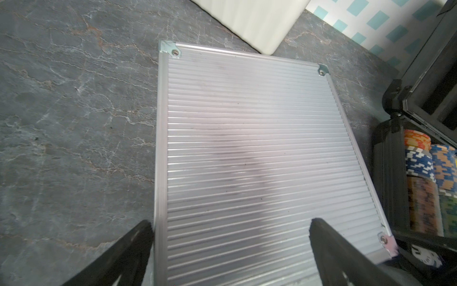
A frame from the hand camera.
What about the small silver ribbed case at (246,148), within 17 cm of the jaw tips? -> Yes.
